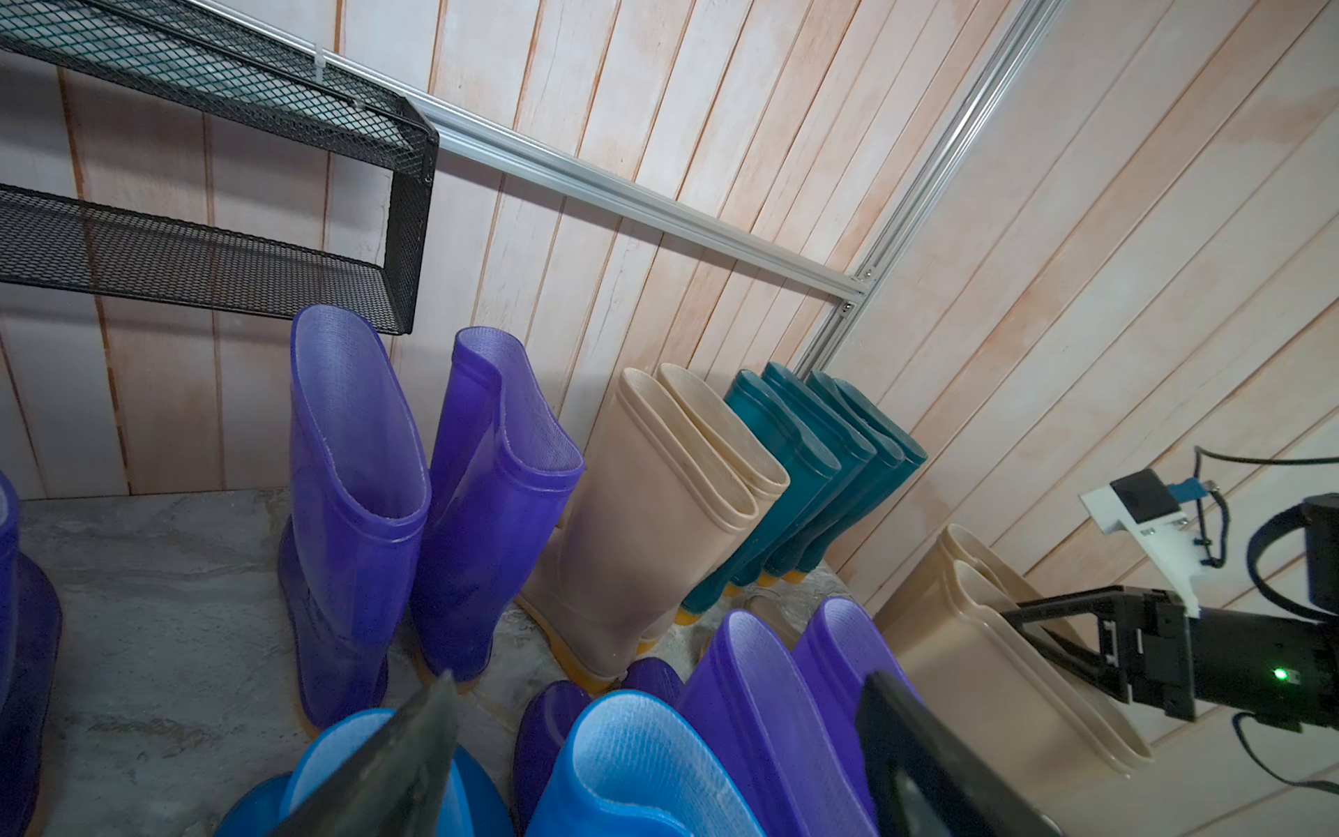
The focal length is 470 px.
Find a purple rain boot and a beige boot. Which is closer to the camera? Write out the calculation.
Purple rain boot: at (509, 466), depth ≈ 26.6 cm
Beige boot: at (662, 503), depth ≈ 35.4 cm
Comparison: 26.6 < 35.4
Answer: purple rain boot
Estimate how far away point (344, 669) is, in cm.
29.5
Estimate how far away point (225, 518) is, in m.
0.445
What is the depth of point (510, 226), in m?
0.489
